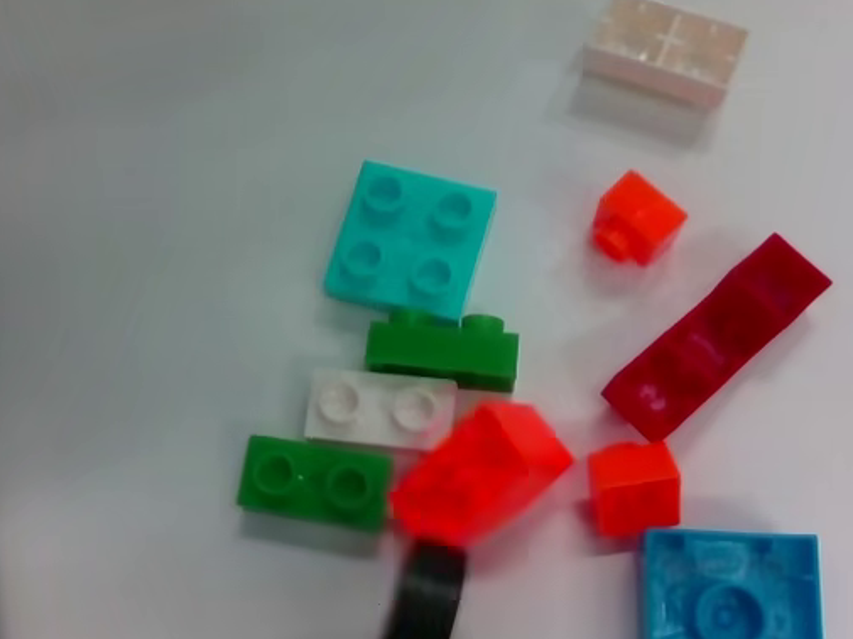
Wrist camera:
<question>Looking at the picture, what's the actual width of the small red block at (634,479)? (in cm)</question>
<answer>1.7 centimetres</answer>
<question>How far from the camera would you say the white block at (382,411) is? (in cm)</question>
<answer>21.4 centimetres</answer>
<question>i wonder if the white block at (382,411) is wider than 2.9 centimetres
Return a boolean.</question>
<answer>False</answer>
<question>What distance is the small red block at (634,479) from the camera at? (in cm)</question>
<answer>20.0 centimetres</answer>
